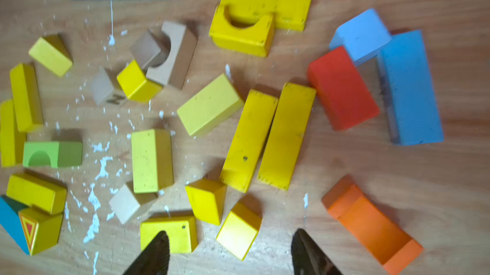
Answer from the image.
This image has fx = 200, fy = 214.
The yellow cube near 238,230 is approximately 3.0 cm in width.
